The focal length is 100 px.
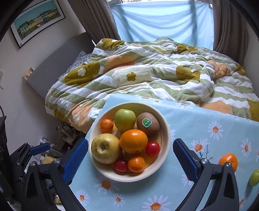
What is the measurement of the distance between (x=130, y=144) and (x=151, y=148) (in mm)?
46

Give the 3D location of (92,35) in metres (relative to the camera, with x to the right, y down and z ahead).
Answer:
(-0.546, -1.047, 1.160)

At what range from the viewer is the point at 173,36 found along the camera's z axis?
99.9 cm

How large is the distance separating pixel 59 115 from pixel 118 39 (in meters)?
1.198

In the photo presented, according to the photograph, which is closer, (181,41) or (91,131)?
(91,131)

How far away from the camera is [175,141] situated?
104 mm

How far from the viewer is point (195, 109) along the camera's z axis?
24.9 centimetres

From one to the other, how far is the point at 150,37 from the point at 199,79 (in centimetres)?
102.7

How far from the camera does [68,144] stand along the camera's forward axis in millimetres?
1119

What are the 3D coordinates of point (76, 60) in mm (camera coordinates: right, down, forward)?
(-660, -582, 1056)

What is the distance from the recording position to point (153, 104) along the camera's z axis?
29.5cm

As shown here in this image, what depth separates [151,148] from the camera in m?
0.192

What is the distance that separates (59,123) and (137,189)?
49.52 inches

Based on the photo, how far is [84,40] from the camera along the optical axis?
113.9 cm

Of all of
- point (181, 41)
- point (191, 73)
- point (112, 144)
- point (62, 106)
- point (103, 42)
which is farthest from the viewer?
point (181, 41)

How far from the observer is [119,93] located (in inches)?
25.52

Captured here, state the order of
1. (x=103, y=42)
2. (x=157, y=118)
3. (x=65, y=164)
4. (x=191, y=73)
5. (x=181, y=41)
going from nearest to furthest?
(x=65, y=164) → (x=157, y=118) → (x=191, y=73) → (x=103, y=42) → (x=181, y=41)

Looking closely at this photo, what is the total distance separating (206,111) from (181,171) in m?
0.183

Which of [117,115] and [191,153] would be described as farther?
[117,115]

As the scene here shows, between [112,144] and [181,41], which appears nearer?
[112,144]

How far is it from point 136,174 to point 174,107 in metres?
0.203

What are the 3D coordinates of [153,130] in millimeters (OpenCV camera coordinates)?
(52, 53, 210)

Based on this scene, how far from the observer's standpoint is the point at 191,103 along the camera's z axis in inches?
15.49
